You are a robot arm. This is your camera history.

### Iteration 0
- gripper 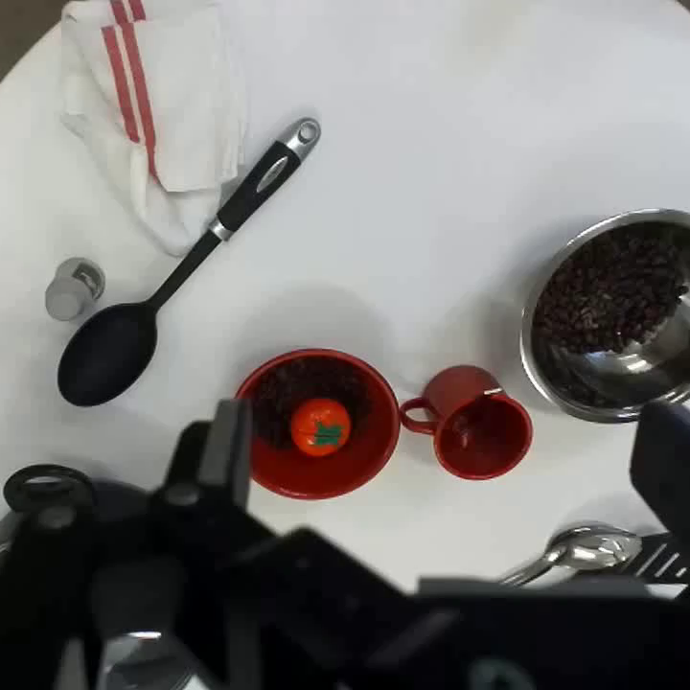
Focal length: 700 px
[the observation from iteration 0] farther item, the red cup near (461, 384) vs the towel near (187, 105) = The red cup

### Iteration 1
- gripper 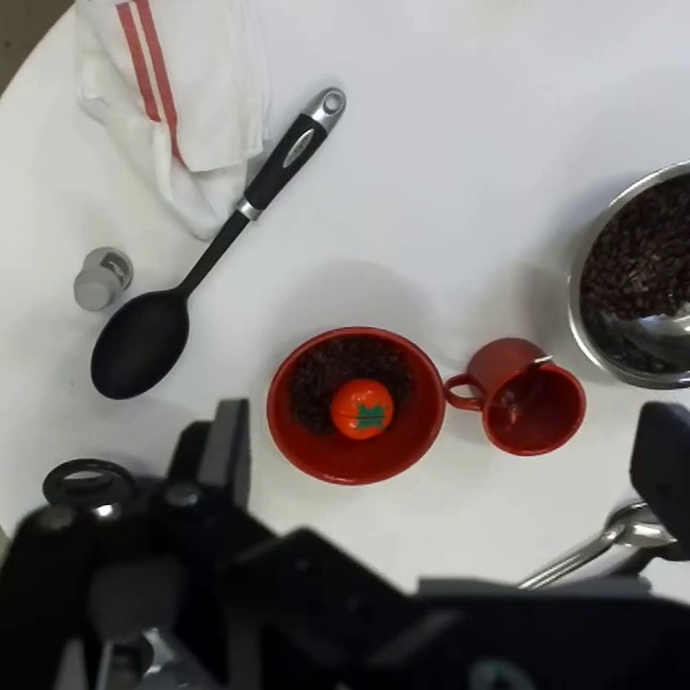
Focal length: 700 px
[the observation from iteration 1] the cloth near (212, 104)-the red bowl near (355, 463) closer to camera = The cloth
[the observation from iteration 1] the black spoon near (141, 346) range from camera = 64.2 centimetres
